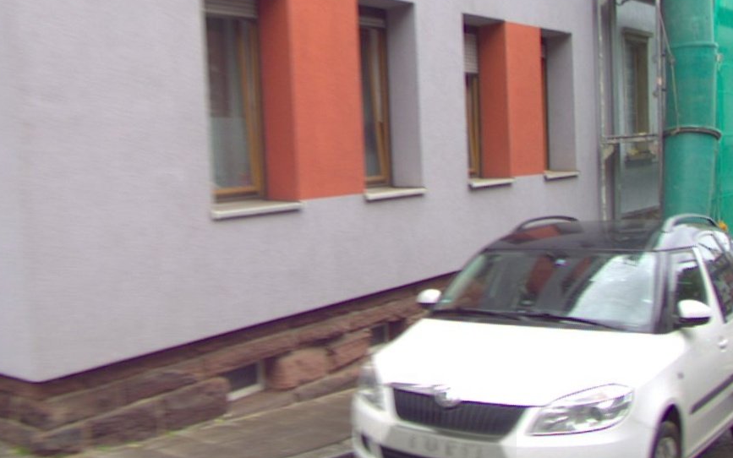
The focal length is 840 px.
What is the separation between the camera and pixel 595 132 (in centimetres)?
1273

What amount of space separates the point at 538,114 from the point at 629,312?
611 centimetres

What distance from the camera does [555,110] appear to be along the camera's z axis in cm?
1217

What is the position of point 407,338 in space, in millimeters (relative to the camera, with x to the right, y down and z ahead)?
(223, 624, 5130)

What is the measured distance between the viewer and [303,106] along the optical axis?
7.06 metres

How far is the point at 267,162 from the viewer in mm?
7177

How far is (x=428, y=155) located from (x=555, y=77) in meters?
4.08

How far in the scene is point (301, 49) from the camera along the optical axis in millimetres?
7014

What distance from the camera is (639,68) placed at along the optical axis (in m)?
15.0

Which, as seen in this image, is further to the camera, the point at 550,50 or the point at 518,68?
the point at 550,50

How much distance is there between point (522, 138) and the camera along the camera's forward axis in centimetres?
1056

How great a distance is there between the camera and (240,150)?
7378 millimetres

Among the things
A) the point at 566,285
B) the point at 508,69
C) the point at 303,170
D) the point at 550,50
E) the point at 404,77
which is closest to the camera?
the point at 566,285

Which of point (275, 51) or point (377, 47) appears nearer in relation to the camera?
point (275, 51)

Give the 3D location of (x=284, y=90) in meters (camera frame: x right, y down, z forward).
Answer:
(-0.69, -1.11, 7.04)

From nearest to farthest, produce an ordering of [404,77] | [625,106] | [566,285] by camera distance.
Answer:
[566,285], [404,77], [625,106]

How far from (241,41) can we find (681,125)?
7001 mm

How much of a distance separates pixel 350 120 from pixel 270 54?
3.19 ft

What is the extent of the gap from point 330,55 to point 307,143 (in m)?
0.81

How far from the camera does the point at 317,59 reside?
719cm

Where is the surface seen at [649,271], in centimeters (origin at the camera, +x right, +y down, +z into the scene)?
(174, 26, 586)

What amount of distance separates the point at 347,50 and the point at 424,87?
136 cm

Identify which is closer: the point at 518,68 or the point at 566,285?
the point at 566,285
